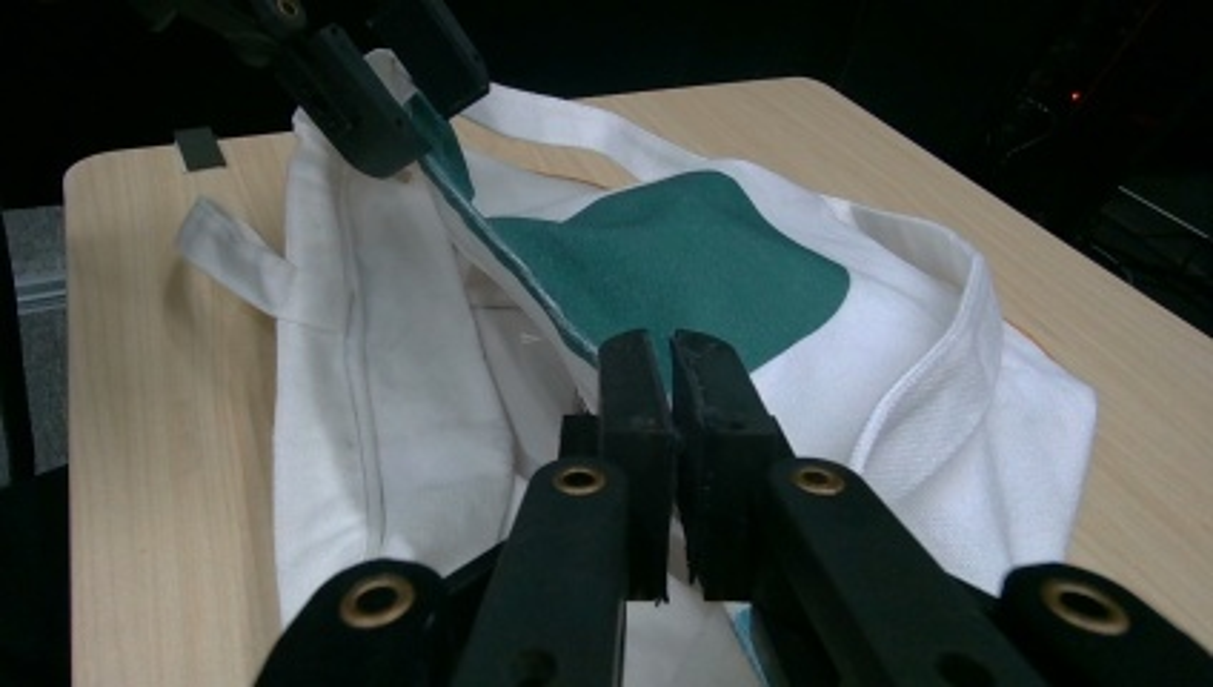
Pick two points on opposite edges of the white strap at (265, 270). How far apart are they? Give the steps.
Physical size ≈ 2.1 cm
Edge pixels: (248, 298), (276, 255)
Size in the image = sqrt((276 - 248)^2 + (298 - 255)^2) = 51 px
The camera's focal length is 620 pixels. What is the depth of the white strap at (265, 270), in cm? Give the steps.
Depth = focal length * physical size / size in the image = 620 * 2.1 / 51 = 25.5 cm
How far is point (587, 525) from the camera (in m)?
0.063
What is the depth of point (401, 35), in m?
0.205
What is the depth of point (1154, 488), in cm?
30.8
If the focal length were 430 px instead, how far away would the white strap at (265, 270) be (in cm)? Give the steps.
Depth = focal length * physical size / size in the image = 430 * 2.1 / 51 = 17.7 cm
